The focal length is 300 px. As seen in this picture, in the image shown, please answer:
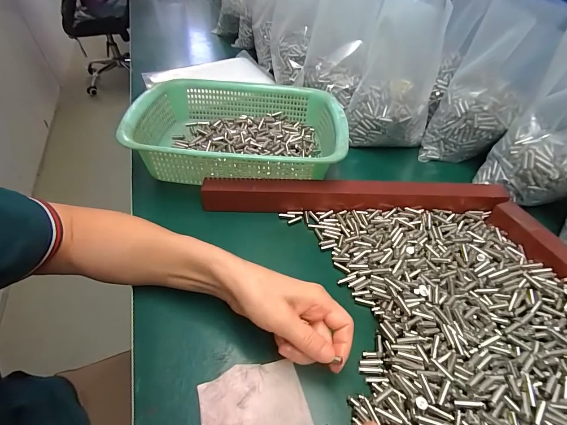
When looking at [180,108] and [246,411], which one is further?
[180,108]

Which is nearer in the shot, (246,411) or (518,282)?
(246,411)

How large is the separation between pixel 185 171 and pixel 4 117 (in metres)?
1.919

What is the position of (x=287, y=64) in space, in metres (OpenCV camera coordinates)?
(0.009, -0.309, 0.634)

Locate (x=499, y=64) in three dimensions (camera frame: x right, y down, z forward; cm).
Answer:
(29.3, -20.1, 41.3)

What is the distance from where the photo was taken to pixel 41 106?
1713 mm

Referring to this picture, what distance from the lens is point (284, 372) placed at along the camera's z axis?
270 millimetres

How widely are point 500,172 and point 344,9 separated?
363mm

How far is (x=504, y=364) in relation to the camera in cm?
26.7

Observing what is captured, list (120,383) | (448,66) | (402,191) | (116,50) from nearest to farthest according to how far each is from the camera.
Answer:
(402,191) < (120,383) < (448,66) < (116,50)

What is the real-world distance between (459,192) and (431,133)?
0.150 metres

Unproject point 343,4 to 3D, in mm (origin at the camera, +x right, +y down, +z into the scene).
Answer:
(102, -351, 514)

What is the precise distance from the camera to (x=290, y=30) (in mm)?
656

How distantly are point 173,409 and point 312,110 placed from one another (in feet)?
1.510

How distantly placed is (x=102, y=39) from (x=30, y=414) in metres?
2.262

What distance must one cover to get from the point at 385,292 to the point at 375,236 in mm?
75

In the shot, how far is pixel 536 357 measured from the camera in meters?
0.272

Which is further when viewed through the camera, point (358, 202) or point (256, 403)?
point (358, 202)

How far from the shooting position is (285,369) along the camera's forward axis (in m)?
0.271

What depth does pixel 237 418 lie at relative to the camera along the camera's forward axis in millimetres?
243

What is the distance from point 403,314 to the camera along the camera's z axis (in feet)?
0.971

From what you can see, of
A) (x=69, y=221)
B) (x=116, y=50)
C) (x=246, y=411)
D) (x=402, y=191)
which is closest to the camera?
(x=246, y=411)

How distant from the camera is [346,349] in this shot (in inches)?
9.73
